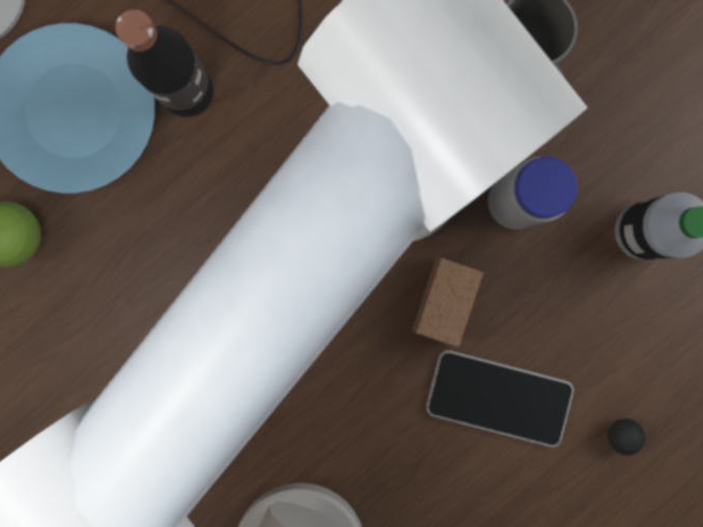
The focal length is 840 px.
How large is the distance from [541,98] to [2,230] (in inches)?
25.35

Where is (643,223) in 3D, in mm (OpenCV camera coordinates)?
(295, -41, 843)

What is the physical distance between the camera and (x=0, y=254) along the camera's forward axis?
87.1 centimetres

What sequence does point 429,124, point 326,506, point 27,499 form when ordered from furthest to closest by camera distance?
point 326,506
point 27,499
point 429,124

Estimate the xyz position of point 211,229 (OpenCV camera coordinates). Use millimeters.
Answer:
(-153, -37, 930)

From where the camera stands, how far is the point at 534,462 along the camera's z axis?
928 mm

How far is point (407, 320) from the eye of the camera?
0.930 metres

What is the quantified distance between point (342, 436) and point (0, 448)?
1.217 feet

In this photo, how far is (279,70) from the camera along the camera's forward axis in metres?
0.934

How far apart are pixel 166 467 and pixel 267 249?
0.413 ft

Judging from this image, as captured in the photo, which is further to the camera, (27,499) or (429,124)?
(27,499)

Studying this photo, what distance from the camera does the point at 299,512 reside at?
2.737 ft

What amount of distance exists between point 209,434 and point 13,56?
63.8 cm

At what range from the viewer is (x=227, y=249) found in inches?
17.38

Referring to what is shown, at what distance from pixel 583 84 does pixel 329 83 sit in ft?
1.920

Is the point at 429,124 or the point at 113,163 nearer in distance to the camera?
the point at 429,124

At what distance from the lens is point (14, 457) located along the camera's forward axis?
438 mm

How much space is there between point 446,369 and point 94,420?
1.732 feet

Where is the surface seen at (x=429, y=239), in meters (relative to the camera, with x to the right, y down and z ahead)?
(0.086, -0.026, 0.932)

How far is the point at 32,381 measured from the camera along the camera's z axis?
926mm

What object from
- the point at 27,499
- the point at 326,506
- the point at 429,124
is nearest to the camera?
the point at 429,124

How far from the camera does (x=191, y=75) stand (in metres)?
0.815

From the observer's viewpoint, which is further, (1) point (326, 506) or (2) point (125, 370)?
(1) point (326, 506)
